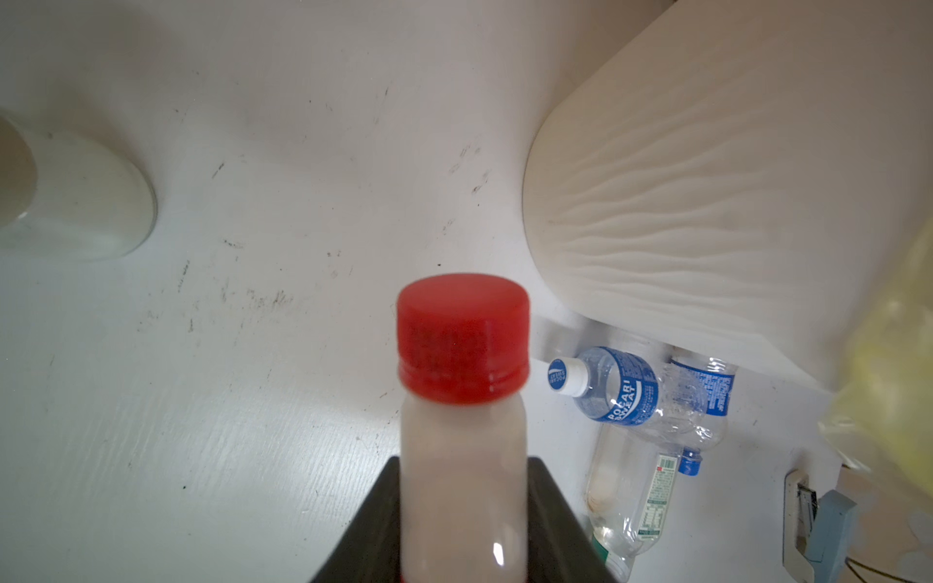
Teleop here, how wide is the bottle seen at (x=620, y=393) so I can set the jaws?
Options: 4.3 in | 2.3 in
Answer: 2.3 in
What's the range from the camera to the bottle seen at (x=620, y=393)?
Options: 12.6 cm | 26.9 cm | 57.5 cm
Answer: 26.9 cm
